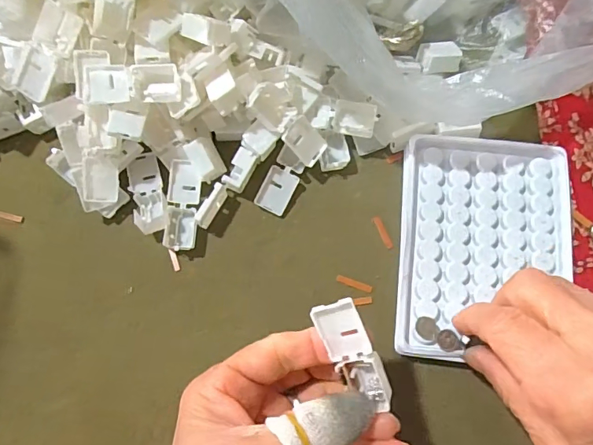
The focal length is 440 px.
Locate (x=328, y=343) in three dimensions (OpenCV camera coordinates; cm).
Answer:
(1.4, 5.4, 19.9)

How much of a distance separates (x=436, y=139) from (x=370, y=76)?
6.5cm

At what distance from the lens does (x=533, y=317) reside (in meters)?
0.198

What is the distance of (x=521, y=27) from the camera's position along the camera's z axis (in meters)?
0.289

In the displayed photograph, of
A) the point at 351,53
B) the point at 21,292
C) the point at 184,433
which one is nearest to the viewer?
the point at 184,433

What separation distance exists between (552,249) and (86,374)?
0.280 m

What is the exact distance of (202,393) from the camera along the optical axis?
0.199m

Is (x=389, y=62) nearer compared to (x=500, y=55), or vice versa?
(x=389, y=62)

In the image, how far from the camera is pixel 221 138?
29.9cm

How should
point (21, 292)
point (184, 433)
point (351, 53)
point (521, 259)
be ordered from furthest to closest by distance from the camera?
point (21, 292), point (521, 259), point (351, 53), point (184, 433)

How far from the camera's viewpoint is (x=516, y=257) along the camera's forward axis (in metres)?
0.253

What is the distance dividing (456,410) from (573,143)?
176mm

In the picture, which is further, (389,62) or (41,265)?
(41,265)

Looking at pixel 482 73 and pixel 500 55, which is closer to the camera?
pixel 482 73

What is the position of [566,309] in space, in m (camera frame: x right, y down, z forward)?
(0.113, 0.036, 0.185)

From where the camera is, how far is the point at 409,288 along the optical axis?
10.06 inches

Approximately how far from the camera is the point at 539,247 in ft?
0.836

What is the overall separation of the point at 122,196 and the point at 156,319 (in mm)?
82

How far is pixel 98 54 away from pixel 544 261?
285 millimetres

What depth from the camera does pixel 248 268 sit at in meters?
0.278

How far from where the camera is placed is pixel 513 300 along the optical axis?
20.9cm

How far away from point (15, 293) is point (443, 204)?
27.3cm

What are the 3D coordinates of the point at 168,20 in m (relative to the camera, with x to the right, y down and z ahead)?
(-0.074, -0.117, 0.257)
